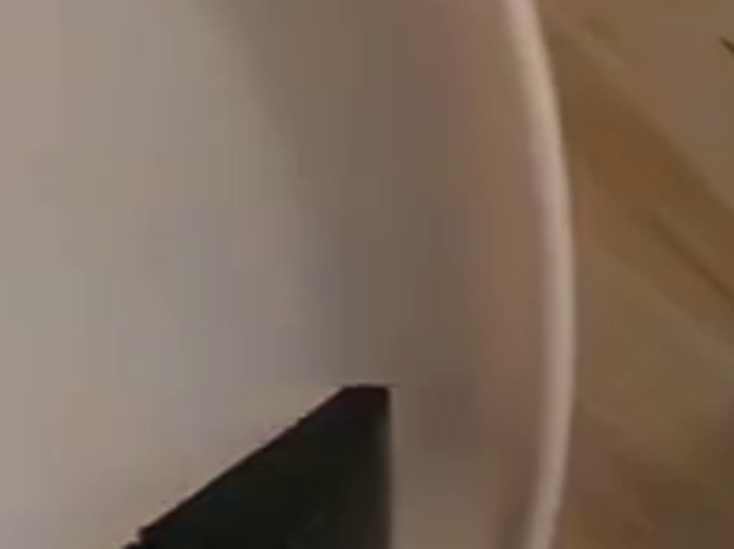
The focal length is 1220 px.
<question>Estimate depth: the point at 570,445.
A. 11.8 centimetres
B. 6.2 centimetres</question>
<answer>A.</answer>
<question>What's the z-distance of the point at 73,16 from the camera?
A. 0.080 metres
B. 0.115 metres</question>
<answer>B.</answer>
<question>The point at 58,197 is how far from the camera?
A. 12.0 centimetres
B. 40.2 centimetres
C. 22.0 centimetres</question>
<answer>A.</answer>
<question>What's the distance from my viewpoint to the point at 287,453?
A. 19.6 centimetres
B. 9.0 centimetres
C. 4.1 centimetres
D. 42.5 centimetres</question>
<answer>B.</answer>
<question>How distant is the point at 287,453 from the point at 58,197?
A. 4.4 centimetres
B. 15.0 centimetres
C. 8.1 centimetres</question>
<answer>A.</answer>
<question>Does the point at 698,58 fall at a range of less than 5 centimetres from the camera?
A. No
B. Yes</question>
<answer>A.</answer>
